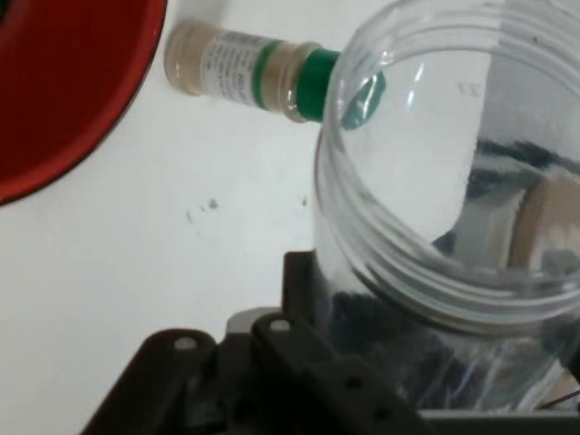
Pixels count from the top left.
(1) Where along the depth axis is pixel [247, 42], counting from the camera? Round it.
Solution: Around 37 centimetres.
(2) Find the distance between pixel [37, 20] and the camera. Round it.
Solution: Around 30 centimetres.
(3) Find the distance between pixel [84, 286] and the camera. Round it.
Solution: Around 39 centimetres.
